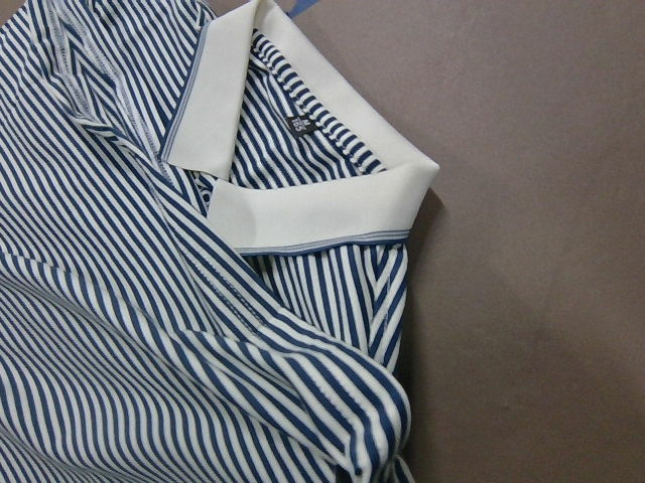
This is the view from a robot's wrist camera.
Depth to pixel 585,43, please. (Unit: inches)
9.2 in
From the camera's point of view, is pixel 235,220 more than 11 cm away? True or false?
True
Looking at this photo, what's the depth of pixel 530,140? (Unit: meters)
0.233 m
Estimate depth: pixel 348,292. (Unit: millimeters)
226 mm
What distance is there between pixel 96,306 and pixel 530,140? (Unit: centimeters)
24.4 cm
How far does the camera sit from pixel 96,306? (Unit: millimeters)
253 mm
